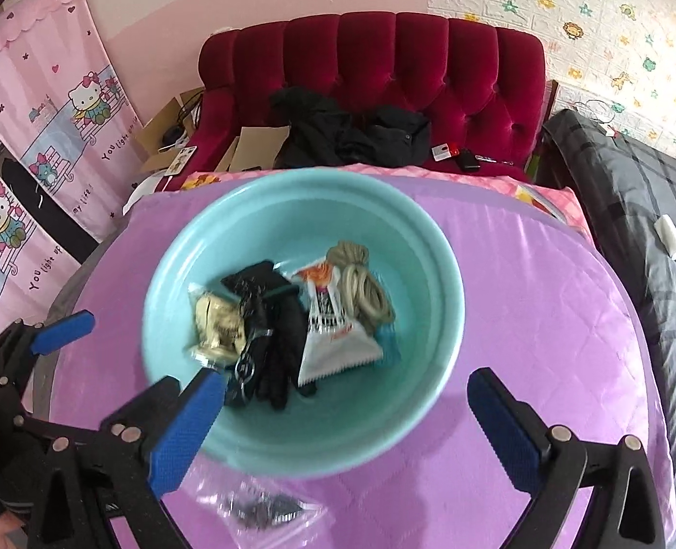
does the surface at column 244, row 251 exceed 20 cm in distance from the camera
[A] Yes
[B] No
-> [A] Yes
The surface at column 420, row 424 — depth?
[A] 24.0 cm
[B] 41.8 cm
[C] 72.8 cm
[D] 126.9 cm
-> [A] 24.0 cm
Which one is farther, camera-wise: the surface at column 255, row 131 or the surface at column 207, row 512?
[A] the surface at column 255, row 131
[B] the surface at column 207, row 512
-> [A] the surface at column 255, row 131
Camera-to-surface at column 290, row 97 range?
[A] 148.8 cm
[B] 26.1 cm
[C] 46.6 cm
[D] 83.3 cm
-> [D] 83.3 cm
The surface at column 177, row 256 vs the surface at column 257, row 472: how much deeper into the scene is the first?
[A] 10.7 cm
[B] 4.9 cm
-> [A] 10.7 cm
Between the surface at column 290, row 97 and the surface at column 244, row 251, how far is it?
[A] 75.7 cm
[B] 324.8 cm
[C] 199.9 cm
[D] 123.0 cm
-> [A] 75.7 cm
